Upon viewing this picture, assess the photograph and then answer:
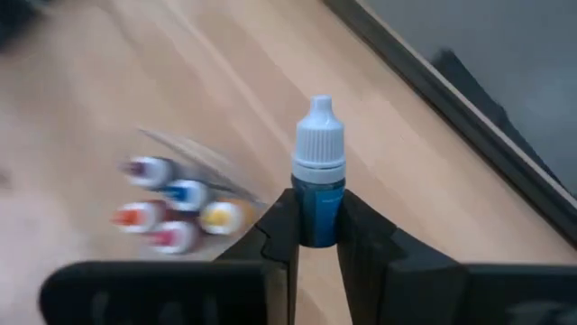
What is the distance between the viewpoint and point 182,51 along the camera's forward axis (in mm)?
391

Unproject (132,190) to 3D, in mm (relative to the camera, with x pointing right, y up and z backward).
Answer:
(-194, -38, -364)

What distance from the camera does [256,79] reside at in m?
0.368

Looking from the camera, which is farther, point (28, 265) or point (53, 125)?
point (53, 125)

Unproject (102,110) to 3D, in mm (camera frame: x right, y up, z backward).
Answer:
(-252, 68, -392)

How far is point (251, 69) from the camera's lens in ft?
1.219

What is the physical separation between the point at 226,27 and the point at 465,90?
304mm

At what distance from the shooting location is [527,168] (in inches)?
11.70

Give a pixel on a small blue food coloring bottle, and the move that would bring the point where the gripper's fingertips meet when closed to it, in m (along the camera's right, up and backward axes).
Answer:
[317,181], offset (-0.001, 0.012, 0.018)

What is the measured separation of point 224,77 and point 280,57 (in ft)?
0.254

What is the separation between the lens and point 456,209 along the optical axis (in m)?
0.307

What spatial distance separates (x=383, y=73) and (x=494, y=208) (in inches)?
7.49

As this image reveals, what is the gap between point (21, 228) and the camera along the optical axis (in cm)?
37.6

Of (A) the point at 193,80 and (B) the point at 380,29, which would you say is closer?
(B) the point at 380,29

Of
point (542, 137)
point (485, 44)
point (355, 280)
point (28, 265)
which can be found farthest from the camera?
point (28, 265)

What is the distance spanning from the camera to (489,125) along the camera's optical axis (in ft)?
1.016

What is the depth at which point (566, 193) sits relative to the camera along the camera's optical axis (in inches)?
11.34

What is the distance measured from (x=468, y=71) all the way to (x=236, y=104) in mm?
273
